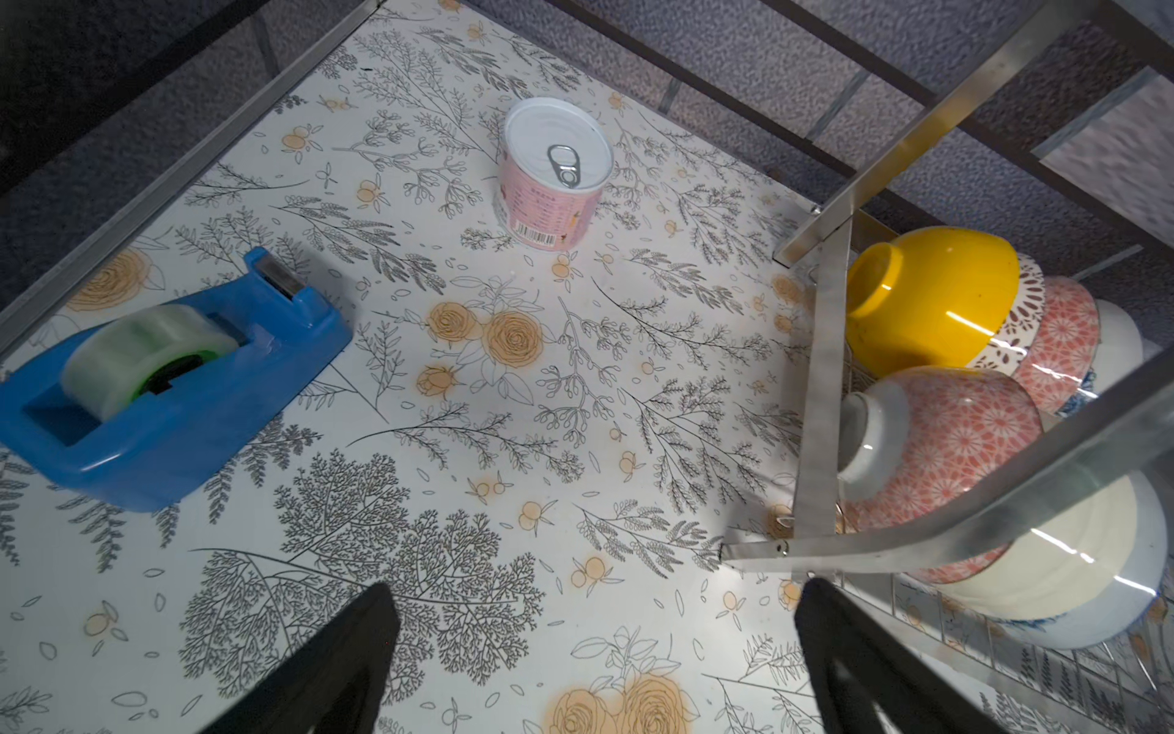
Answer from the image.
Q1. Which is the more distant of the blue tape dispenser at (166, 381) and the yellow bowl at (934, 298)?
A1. I'd go with the yellow bowl.

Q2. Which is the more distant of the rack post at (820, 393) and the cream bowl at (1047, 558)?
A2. I'd go with the rack post.

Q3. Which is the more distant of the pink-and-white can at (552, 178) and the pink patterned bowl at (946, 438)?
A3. I'd go with the pink-and-white can.

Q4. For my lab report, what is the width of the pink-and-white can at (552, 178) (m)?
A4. The pink-and-white can at (552, 178): about 0.065 metres.

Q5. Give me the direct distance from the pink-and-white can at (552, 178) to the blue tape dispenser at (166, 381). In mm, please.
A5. Approximately 210 millimetres.

